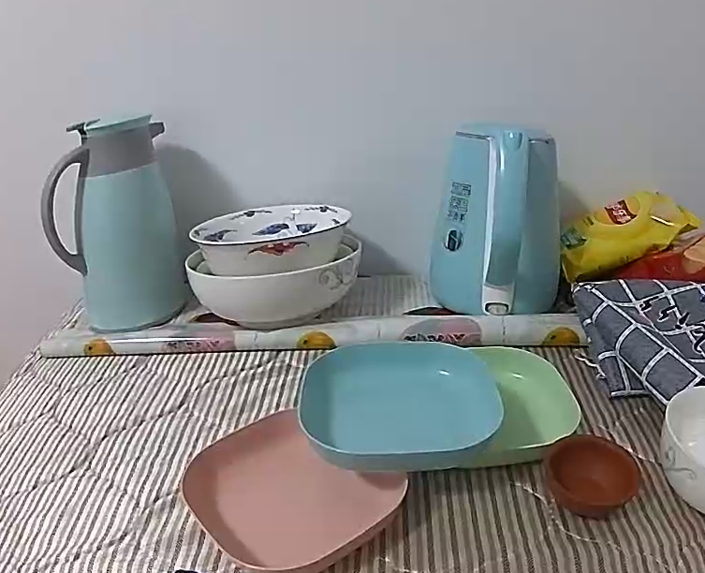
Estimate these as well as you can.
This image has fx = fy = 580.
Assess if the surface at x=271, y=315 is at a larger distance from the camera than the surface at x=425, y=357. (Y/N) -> Y.
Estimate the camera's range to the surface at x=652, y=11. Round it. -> Approx. 60 centimeters.
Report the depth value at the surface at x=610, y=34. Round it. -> Approx. 62 centimeters.
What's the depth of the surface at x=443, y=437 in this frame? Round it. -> Approx. 39 centimeters.
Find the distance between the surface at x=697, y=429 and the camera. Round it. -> Approx. 38 centimeters.
